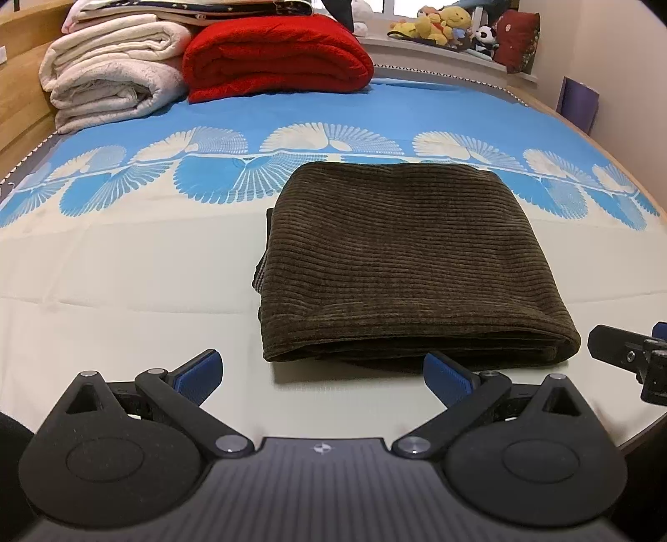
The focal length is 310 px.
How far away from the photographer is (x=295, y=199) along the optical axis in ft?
1.061

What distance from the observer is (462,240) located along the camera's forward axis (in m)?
0.312

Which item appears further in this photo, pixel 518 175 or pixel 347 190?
pixel 518 175

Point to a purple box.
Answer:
(579, 104)

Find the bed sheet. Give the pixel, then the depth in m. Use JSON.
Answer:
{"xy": [124, 271], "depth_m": 0.337}

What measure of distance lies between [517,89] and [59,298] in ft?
5.933

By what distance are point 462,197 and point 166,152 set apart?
1.850 feet

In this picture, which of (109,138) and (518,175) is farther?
(109,138)

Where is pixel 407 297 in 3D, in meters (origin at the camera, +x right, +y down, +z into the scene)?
(0.068, 0.015, 0.255)

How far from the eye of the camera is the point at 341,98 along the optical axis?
30.23 inches

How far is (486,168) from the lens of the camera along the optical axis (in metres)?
0.529

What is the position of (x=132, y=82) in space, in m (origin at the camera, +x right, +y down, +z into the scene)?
(-0.575, -0.587, 0.656)

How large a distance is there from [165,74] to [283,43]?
360 mm

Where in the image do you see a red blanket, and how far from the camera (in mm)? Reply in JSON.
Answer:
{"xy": [274, 54], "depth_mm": 691}

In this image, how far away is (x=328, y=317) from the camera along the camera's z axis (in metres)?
0.230

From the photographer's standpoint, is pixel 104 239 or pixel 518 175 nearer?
pixel 104 239

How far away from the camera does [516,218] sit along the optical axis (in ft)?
1.066

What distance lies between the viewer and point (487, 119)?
0.749 meters

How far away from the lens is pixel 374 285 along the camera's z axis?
264mm

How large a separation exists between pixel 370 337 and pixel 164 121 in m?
0.809
